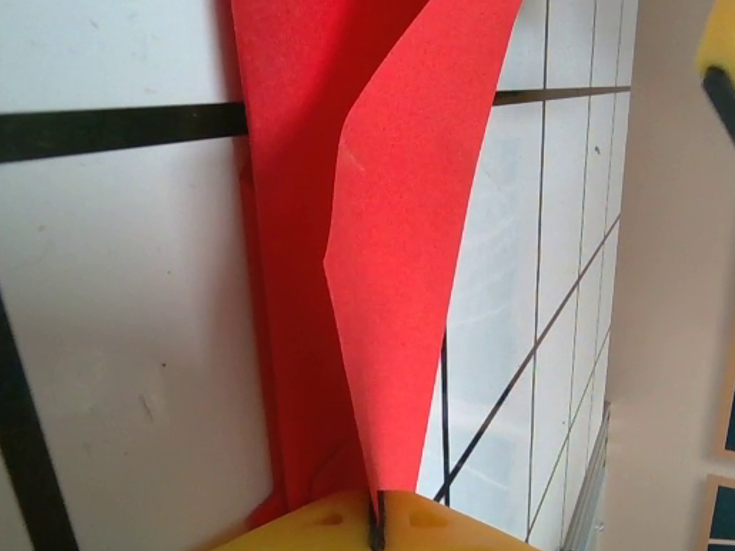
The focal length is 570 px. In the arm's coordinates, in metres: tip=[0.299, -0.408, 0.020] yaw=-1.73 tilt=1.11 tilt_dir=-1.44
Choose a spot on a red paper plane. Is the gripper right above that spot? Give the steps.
Red paper plane: pixel (400, 253)
Spot straight below the gripper: (319, 502)
Error right in the image ≈ 0.021 m
Error up in the image ≈ 0.042 m
Image right, in the arm's axes = (cos(yaw), sin(yaw)) = (cos(-1.73), sin(-1.73)) = (-0.159, -0.987)
Image up, in the arm's axes = (-sin(yaw), cos(yaw)) = (0.987, -0.159)
Move = error right · image right + error up · image up = 0.021 · (-0.159, -0.987) + 0.042 · (0.987, -0.159) = (0.038, -0.027) m
Target = tip + move = (0.299, -0.408) + (0.038, -0.027) = (0.337, -0.435) m
Distance to move = √(0.038² + (-0.027)²) = 0.047 m
Lined up (within 0.02 m)? 0.047 ≥ 0.02, so no
